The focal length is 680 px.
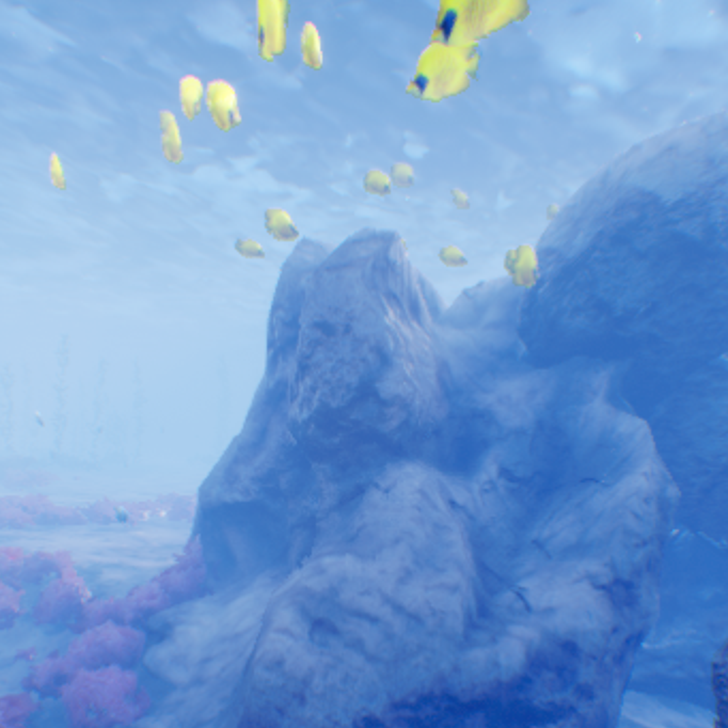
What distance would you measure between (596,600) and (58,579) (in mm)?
9959

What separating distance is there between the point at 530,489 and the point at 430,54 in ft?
25.6

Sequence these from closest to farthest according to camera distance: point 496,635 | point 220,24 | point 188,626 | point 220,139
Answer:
point 496,635
point 188,626
point 220,24
point 220,139

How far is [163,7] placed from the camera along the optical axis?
1746 centimetres

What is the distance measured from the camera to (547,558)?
31.5ft

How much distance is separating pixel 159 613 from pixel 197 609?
69 centimetres

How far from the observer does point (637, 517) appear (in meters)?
9.52

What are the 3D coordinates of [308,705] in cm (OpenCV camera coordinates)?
(-66, 409, 752)

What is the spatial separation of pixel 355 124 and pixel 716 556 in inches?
653

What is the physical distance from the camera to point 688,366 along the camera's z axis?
1145 centimetres

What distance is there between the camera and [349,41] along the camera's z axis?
1845 centimetres

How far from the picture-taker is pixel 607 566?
9.01 m

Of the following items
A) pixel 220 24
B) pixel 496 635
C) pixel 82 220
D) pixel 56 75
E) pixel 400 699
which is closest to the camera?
pixel 400 699

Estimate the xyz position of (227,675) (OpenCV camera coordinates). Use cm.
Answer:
(-198, 452, 915)

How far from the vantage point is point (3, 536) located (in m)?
16.7

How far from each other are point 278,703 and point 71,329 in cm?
7434

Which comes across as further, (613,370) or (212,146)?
(212,146)

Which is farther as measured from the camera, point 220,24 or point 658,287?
point 220,24

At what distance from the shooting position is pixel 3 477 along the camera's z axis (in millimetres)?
30561

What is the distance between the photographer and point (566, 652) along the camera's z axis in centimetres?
842

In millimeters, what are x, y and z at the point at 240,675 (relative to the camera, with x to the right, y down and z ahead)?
(-1683, 4247, 8603)

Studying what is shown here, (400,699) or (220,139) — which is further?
(220,139)

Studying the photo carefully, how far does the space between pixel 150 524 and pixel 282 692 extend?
1422 cm
